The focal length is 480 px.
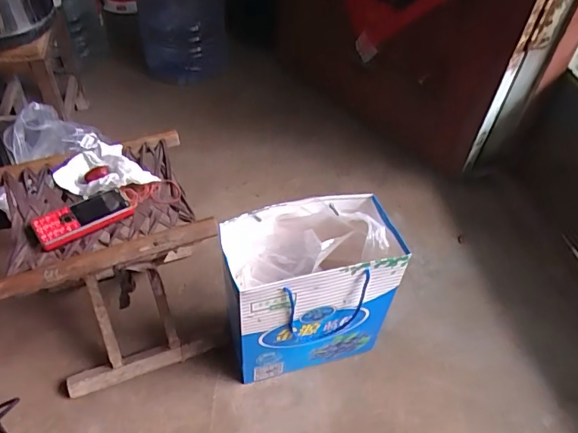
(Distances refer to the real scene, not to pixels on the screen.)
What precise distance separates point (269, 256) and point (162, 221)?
15.5 cm

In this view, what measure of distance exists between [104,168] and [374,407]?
0.570m

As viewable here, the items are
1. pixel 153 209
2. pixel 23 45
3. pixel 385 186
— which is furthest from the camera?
pixel 385 186

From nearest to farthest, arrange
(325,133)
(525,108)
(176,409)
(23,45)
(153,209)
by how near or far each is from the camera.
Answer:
(153,209)
(176,409)
(23,45)
(525,108)
(325,133)

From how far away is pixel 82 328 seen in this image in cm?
84.0

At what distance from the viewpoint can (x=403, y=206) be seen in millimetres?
1109

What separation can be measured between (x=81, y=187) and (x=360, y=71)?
80.1 cm

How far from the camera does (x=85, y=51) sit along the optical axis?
1428 millimetres

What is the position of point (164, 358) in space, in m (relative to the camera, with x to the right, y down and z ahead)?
(-0.215, 0.246, 0.812)

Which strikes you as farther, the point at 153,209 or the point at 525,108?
the point at 525,108

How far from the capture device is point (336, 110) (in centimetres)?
140.6

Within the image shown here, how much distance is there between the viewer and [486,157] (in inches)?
43.95

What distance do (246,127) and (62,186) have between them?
2.719 feet

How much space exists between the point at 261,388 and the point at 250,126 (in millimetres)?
864

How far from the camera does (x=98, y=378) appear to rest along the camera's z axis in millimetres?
775

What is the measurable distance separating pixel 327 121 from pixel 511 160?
51.9cm

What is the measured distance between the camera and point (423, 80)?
1.088 m

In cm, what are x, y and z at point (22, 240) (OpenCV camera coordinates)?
(-35.7, 3.2, 61.6)

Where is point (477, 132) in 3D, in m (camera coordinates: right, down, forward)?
(0.393, -0.175, 1.028)

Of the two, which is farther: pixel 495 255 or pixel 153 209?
pixel 495 255

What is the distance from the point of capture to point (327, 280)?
24.99 inches

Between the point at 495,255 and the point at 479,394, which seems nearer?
the point at 479,394

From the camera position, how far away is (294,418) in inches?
30.47
